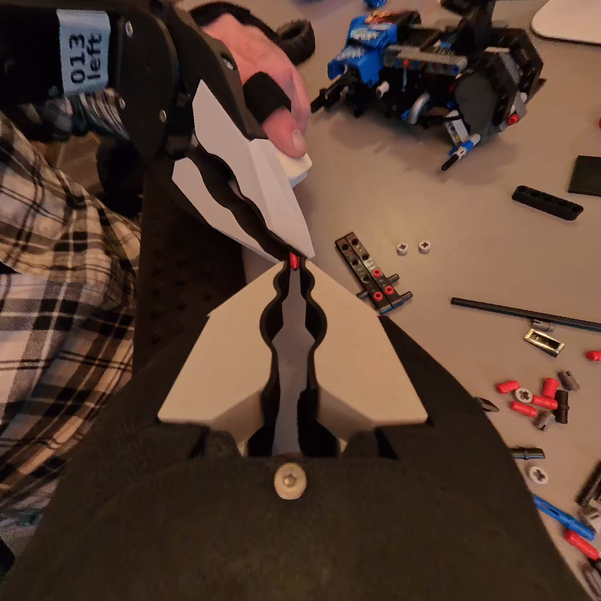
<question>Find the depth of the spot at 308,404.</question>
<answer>18.6 cm</answer>
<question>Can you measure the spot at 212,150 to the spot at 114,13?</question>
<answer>8.7 cm</answer>
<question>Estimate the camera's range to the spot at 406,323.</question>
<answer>19.0 cm</answer>
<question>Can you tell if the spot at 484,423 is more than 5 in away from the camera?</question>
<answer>no</answer>
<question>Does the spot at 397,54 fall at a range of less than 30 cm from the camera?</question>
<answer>yes</answer>
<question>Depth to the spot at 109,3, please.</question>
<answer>13.5 cm</answer>
